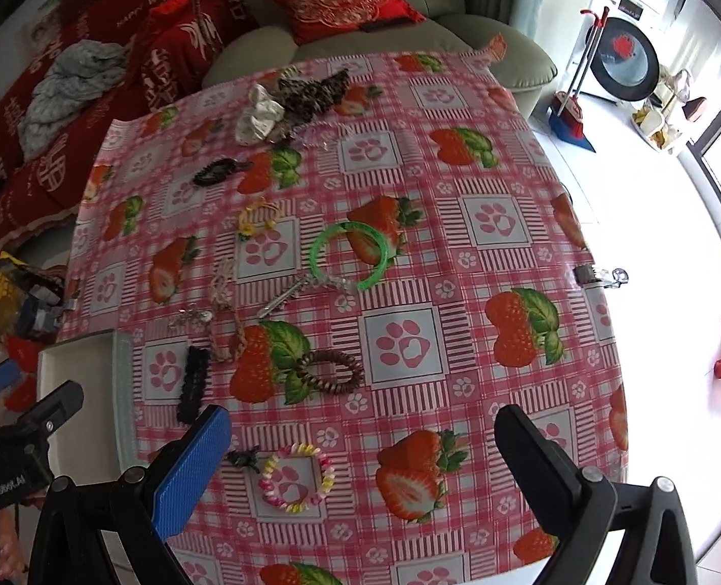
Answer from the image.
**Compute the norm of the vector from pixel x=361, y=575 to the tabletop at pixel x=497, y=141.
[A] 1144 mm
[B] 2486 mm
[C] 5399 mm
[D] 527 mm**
D

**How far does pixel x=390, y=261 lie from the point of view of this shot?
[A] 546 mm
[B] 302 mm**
B

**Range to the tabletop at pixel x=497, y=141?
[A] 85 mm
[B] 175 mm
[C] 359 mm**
C

